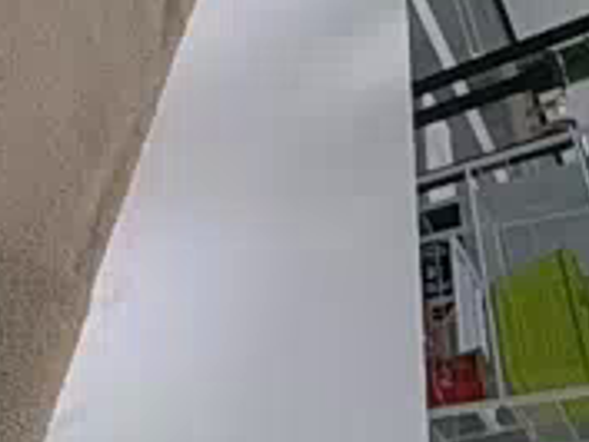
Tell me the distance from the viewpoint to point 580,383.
153.1 cm from the camera.

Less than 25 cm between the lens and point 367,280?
No

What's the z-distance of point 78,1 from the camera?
Point 78,1 sits about 30.7 cm away.

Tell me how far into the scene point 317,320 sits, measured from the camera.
Its depth is about 45.5 cm.

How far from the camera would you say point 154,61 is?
It's roughly 34.7 cm from the lens.

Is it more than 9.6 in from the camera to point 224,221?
Yes

